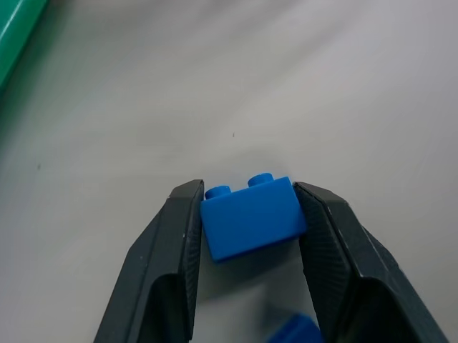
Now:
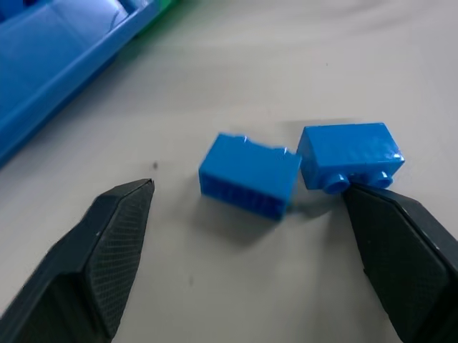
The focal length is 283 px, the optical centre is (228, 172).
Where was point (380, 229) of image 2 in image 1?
on the gripper
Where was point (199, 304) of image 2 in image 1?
out of view
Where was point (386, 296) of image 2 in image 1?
on the gripper
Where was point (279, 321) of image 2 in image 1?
out of view
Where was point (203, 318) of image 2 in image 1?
out of view
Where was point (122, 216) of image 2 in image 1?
on the gripper
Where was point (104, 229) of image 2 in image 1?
on the gripper
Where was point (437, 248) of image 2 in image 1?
on the gripper
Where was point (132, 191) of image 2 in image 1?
on the gripper
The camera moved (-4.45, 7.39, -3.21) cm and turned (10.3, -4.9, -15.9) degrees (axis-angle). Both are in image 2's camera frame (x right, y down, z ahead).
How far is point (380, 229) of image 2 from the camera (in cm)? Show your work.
Match in image 1: it moves with the camera, so can't triangulate
Depth by eye ≈ 7.9 cm
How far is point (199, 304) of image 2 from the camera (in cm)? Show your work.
Match in image 1: out of view, so can't triangulate
Depth by eye ≈ 8.9 cm
